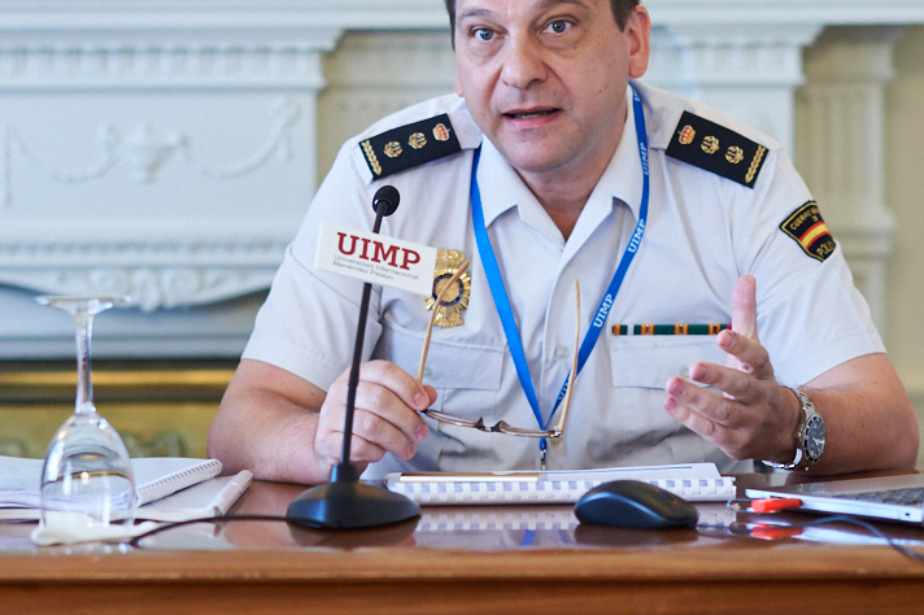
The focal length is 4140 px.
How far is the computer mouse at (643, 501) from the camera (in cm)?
342.3
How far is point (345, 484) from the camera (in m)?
3.44
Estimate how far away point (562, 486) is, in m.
3.56
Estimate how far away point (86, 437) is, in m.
3.43
